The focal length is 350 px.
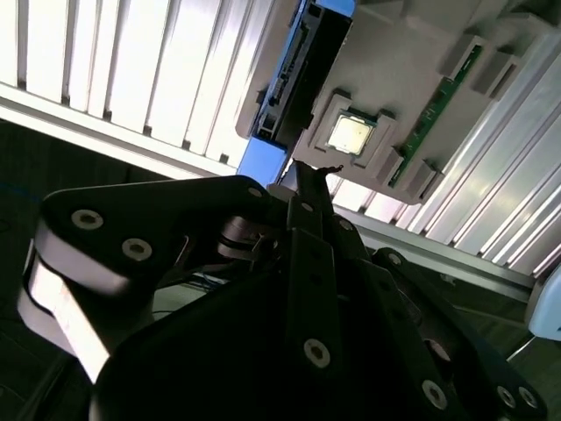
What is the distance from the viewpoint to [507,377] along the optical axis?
0.086 m

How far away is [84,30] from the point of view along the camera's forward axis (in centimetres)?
29.6

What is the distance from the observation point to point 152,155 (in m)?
0.355

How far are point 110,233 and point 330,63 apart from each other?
13.0 cm

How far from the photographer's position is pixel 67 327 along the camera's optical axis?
0.244 feet

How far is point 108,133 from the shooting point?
1.129ft

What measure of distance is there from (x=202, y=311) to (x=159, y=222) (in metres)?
0.025

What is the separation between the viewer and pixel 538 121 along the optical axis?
32.4 cm

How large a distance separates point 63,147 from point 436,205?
1263 millimetres

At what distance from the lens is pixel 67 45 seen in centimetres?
30.3

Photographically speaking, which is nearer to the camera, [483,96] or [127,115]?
[483,96]

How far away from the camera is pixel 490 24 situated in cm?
28.1

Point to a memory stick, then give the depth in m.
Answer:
[433, 110], 0.301 m

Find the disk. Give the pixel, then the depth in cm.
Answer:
[282,96], 17.2 cm

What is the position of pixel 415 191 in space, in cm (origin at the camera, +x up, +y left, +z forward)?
(1.6, -13.3, 33.6)

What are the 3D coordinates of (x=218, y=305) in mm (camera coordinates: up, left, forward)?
(-21, 13, 74)

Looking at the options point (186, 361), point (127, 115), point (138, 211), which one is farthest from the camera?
point (127, 115)

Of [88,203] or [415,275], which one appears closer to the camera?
[88,203]

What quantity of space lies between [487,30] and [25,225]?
163.2 cm
